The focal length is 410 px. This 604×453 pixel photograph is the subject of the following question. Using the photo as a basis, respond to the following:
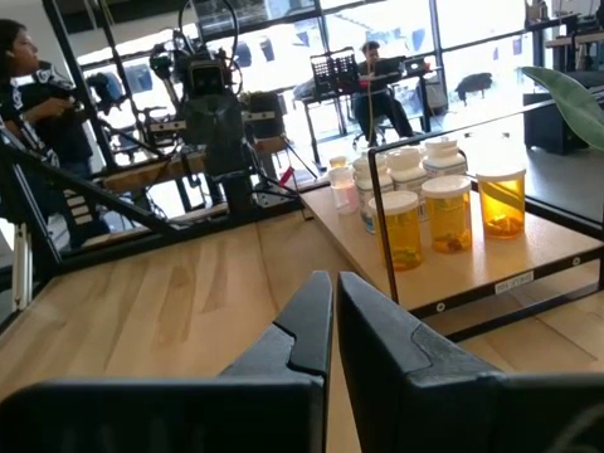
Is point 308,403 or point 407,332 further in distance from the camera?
point 407,332

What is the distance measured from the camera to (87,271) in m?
0.717

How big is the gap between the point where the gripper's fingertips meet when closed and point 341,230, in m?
0.389

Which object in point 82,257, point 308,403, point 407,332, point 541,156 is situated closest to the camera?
point 308,403

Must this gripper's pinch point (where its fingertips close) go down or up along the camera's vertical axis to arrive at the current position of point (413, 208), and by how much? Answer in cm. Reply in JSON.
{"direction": "up", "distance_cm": 3.5}

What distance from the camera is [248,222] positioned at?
749 millimetres

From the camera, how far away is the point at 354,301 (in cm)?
8.6

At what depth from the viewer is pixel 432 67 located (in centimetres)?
356.6

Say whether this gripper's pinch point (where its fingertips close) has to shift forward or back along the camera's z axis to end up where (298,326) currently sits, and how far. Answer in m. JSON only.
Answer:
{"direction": "back", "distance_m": 0.035}

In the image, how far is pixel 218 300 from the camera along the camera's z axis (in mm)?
503

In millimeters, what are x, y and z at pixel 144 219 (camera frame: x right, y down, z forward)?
(-283, -12, 739)

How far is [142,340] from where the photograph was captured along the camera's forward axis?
45.9 cm

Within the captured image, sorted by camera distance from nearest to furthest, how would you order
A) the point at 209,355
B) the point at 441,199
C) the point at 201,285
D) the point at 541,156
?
1. the point at 441,199
2. the point at 209,355
3. the point at 201,285
4. the point at 541,156

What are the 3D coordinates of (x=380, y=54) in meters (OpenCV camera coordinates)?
(0.684, -1.494, 3.575)

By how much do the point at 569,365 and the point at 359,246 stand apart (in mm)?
216

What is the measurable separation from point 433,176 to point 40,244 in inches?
25.75

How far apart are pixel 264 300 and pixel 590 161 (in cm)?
304.6

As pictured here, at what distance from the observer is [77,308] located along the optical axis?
1.898 ft

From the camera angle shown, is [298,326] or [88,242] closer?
[298,326]

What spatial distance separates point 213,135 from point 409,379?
53.7 cm

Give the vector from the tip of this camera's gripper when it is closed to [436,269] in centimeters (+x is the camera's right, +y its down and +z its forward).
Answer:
(10.7, 1.9, 25.4)

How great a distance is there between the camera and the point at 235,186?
731 mm

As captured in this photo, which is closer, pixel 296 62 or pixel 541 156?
pixel 541 156

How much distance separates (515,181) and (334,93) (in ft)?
10.203

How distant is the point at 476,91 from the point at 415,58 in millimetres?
650

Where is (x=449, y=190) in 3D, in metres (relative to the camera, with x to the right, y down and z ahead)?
(0.128, -0.031, 0.356)

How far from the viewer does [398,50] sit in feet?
11.885
